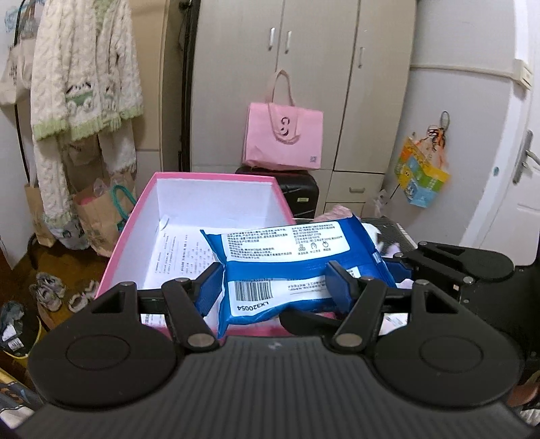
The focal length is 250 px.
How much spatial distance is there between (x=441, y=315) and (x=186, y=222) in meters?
0.429

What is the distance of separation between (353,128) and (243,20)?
71.7cm

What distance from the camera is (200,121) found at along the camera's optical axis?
3.307 feet

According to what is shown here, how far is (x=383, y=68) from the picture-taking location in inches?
39.62

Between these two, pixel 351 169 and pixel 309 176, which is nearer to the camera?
pixel 309 176

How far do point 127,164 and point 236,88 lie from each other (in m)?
0.631

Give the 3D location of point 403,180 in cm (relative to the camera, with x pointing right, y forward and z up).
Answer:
(58.5, 101.8, 12.5)

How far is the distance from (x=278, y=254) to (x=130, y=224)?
0.201 meters

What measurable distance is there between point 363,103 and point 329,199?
1.768 ft

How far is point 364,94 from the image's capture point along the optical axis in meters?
1.065

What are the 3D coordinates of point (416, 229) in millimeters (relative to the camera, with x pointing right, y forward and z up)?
(681, 1061, -98)

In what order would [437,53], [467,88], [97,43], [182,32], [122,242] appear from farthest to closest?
1. [182,32]
2. [437,53]
3. [467,88]
4. [97,43]
5. [122,242]

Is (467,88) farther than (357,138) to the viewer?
No

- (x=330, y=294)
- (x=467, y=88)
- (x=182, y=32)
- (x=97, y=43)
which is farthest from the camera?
(x=182, y=32)

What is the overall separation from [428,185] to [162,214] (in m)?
0.946

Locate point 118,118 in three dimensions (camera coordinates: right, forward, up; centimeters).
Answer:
(-63.7, 85.2, 37.2)

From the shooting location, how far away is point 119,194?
0.961 m

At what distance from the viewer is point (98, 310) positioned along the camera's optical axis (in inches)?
2.73

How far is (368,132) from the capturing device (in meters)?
1.174

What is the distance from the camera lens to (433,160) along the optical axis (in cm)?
87.1

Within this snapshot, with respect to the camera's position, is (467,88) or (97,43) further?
(467,88)

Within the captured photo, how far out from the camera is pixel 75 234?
91.2 cm

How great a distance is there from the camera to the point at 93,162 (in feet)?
3.445
